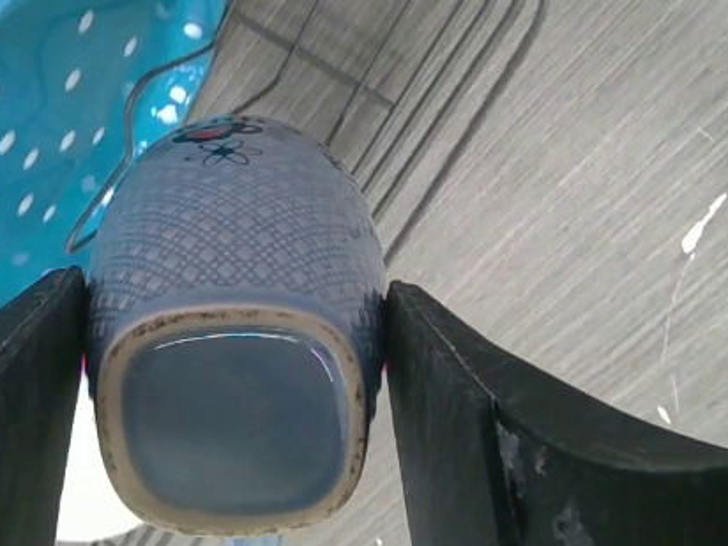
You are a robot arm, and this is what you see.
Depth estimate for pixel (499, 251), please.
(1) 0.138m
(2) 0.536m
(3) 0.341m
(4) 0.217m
(3) 0.341m
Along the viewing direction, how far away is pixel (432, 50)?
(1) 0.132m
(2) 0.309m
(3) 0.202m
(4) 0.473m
(2) 0.309m
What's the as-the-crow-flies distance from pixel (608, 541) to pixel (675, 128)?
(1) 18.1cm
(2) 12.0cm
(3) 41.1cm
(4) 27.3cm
(4) 27.3cm
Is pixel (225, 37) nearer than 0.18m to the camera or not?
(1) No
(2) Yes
(1) No
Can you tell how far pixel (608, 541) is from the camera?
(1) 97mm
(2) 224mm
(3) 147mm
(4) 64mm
(4) 64mm
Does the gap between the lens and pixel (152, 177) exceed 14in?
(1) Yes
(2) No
(2) No
